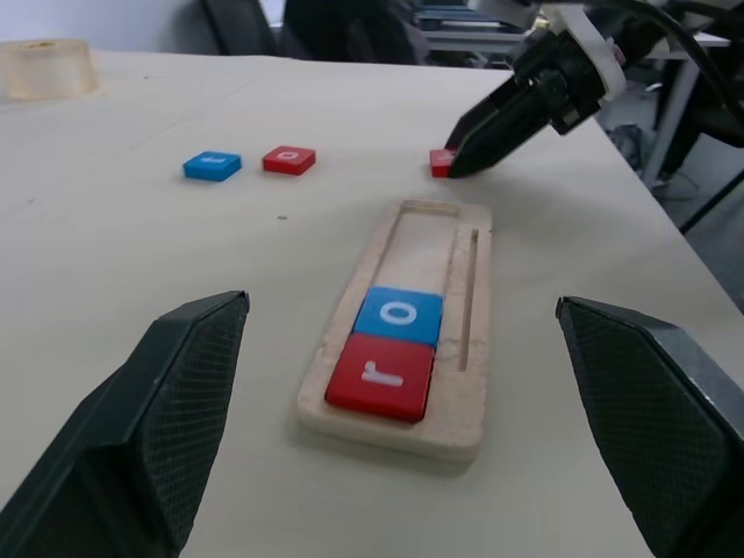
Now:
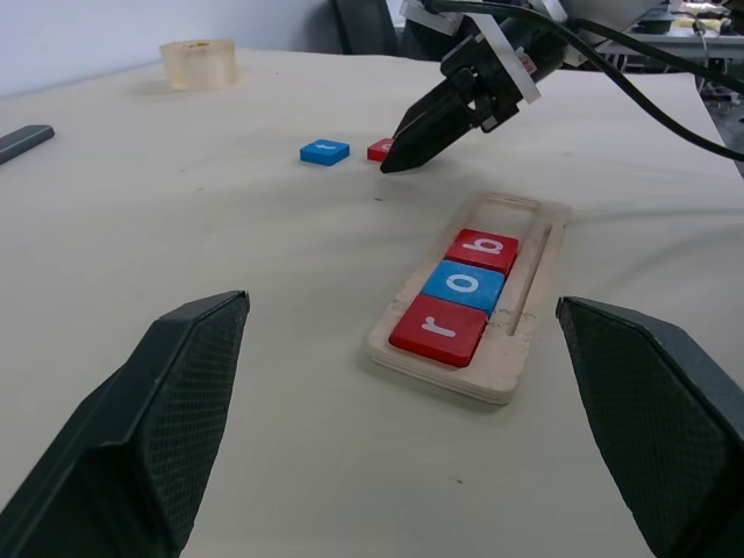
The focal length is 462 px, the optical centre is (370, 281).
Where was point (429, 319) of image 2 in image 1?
[369, 364]
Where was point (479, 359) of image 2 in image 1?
[434, 408]
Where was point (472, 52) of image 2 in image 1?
moved
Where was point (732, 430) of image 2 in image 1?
on the gripper
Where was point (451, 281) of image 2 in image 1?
[386, 312]
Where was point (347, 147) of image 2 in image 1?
[237, 158]
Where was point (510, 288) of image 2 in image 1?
[451, 312]
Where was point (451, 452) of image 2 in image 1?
[425, 540]
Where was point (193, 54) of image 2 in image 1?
[34, 55]
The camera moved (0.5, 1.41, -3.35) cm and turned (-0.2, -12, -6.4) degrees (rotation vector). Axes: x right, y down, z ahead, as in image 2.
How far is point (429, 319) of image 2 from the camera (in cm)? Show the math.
Match in image 1: (369, 364)
Lens distortion: small
With the camera's turn undone = (369, 364) rotated by (0.2, 12, 6.4) degrees = (457, 369)
Parallax in y = 369 - 319 = 50 px
Pixels from centre = 369 - 281 = 88 px
Depth = (focal length * move down - pixels from centre * move ahead) / parallax = (462 * 1.41 - 88 * (-3.35)) / 50 = (651.42 - (-294.8)) / 50 = 946.22 / 50 = 18.9 cm
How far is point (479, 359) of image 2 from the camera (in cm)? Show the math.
Match in image 1: (434, 408)
Lens distortion: small
With the camera's turn undone = (434, 408) rotated by (0.2, 12, 6.4) degrees = (521, 425)
Parallax in y = 425 - 359 = 66 px
Pixels from centre = 425 - 281 = 144 px
Depth = (focal length * move down - pixels from centre * move ahead) / parallax = (462 * 1.41 - 144 * (-3.35)) / 66 = (651.42 - (-482.4)) / 66 = 1133.82 / 66 = 17.2 cm
